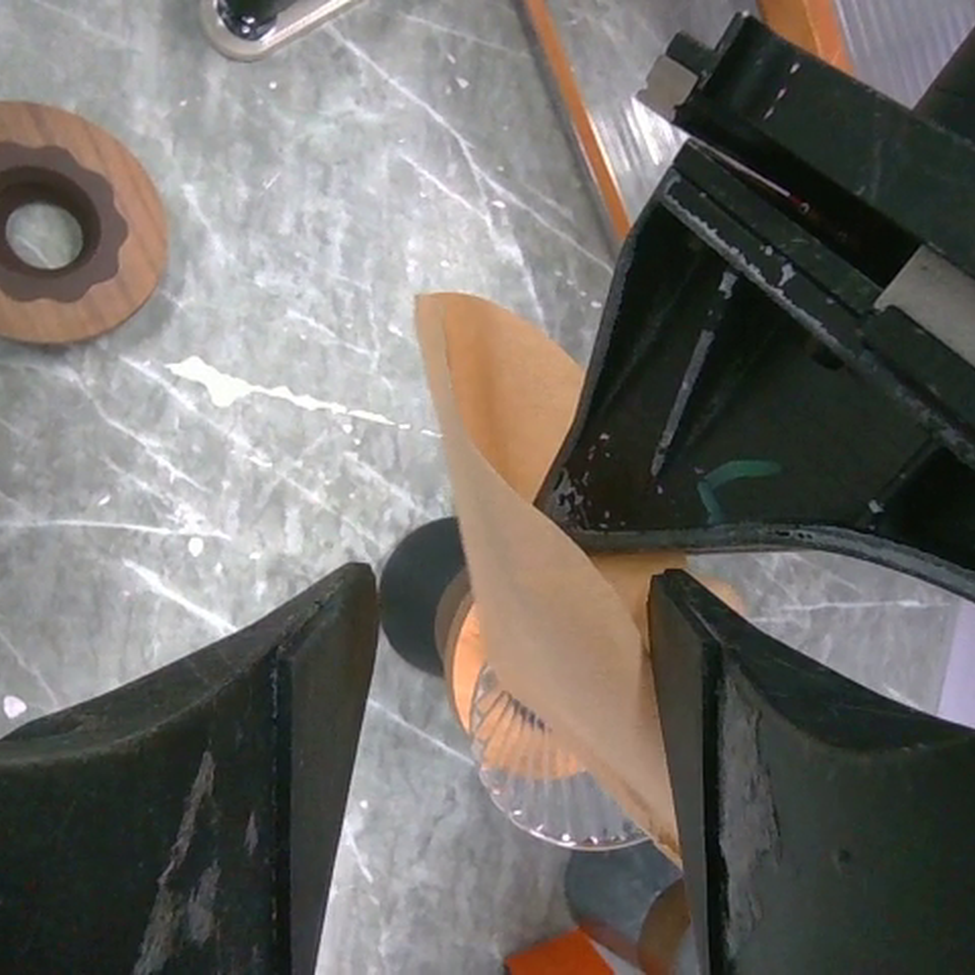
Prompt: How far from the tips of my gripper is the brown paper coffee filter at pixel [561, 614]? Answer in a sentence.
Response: It measures 0.5 inches.

